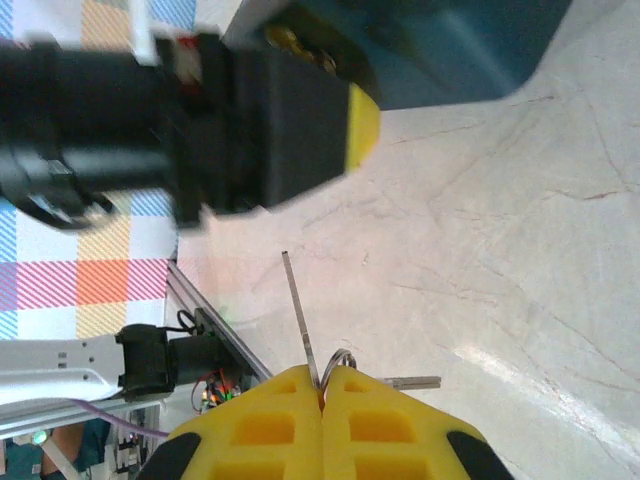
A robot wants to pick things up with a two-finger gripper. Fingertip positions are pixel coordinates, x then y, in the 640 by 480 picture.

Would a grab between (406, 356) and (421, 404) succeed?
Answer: Yes

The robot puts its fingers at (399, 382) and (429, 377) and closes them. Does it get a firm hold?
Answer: No

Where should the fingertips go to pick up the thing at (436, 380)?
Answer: [[411, 358], [416, 401]]

